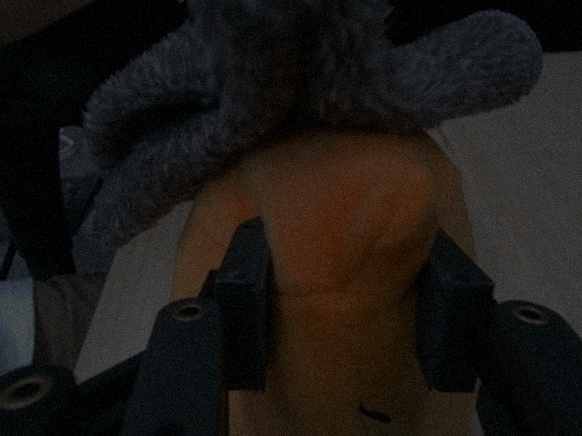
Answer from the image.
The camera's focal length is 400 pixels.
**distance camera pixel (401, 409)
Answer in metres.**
0.088 m

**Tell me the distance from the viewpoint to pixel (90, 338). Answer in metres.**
0.217 m

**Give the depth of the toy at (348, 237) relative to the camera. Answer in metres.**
0.076 m

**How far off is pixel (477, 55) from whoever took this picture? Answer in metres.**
0.093 m

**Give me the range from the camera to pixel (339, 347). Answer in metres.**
0.080 m

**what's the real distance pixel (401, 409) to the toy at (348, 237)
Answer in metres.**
0.044 m

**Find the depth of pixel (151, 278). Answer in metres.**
0.247 m

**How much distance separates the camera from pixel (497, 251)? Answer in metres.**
0.253 m

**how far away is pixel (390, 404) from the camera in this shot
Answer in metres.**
0.087 m

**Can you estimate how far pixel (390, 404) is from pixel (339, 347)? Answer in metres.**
0.020 m

